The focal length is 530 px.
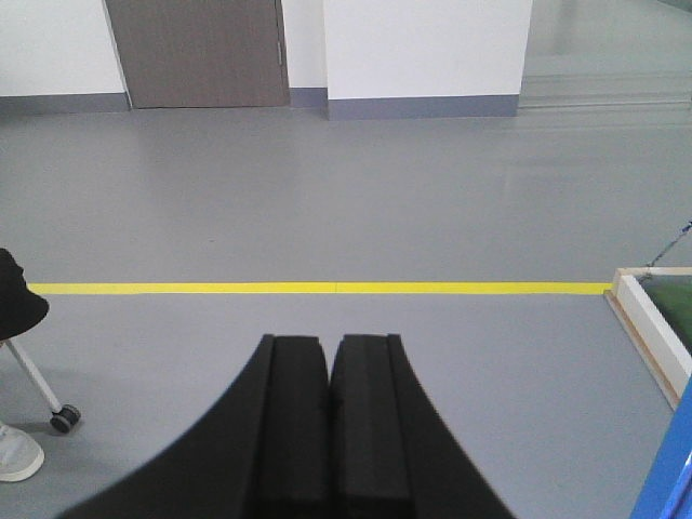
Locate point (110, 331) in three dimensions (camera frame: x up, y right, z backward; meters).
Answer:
(-0.261, -0.603, -1.463)

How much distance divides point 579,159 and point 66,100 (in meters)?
2.71

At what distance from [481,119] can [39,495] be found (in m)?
2.34

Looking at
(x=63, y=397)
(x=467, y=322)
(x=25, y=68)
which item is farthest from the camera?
(x=25, y=68)

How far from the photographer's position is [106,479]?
108.0 cm

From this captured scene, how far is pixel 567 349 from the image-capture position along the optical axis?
4.319ft

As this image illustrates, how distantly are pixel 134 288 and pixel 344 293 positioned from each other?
0.64 m

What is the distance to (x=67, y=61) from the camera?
295.6 centimetres

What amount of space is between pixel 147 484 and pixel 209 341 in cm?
136.3

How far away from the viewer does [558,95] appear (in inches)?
110.51

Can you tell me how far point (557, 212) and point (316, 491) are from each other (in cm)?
195.9

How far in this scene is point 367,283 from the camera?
158.2 centimetres

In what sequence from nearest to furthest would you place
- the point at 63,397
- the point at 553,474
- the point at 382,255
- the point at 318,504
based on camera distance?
the point at 318,504 → the point at 553,474 → the point at 63,397 → the point at 382,255

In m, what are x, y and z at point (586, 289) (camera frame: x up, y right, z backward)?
(-0.151, 0.717, -1.513)

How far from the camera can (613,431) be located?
1112mm

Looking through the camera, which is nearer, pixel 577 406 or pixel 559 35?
pixel 577 406

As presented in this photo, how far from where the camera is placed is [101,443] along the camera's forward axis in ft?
3.79

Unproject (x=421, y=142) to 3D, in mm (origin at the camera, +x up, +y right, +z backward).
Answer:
(431, 409, -2457)

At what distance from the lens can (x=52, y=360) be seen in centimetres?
138.2

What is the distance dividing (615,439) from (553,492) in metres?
0.20

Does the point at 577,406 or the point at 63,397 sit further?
the point at 63,397

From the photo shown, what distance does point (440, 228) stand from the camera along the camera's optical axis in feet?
5.98

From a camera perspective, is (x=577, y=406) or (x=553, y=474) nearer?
(x=553, y=474)
